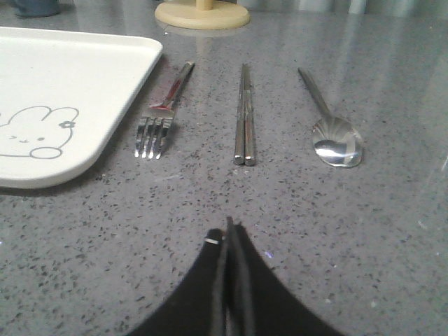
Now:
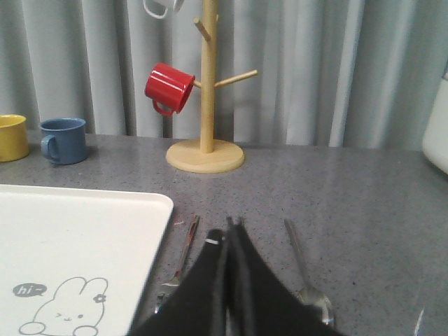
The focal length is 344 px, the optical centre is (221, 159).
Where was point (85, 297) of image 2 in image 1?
[48, 123]
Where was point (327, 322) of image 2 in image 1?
[352, 151]
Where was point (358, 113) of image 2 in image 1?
out of view
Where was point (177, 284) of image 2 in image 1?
[166, 116]
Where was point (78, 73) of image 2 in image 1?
out of view
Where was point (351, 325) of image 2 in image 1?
[382, 156]
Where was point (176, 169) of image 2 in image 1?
[168, 25]
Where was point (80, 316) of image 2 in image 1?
[41, 138]
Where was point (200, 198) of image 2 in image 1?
[196, 49]
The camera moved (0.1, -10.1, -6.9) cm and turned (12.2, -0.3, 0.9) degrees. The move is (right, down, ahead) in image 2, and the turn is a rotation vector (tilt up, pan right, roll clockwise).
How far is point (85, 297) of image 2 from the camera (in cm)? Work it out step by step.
Same point in image 1: (48, 123)
Lens distortion: small
Without the rotation = (48, 123) rotated by (-12.2, 0.3, -0.9) degrees = (50, 199)
Parallax in y = 199 − 297 = -98 px
Pixels from centre = 199 − 159 = 40 px
Depth = (focal length × move down − pixels from centre × move ahead) / parallax = (344 × (-10.1) − 40 × (-6.9)) / (-98) = (-3474.4 − (-276)) / (-98) = -3198.4 / (-98) = 32.6 cm
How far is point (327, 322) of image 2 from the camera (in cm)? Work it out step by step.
Same point in image 1: (352, 151)
Lens distortion: small
Without the rotation = (352, 151) rotated by (-12.2, 0.3, -0.9) degrees = (357, 223)
Parallax in y = 223 − 322 = -99 px
Pixels from centre = 223 − 159 = 64 px
Depth = (focal length × move down − pixels from centre × move ahead) / parallax = (344 × (-10.1) − 64 × (-6.9)) / (-99) = (-3474.4 − (-441.6)) / (-99) = -3032.8 / (-99) = 30.6 cm
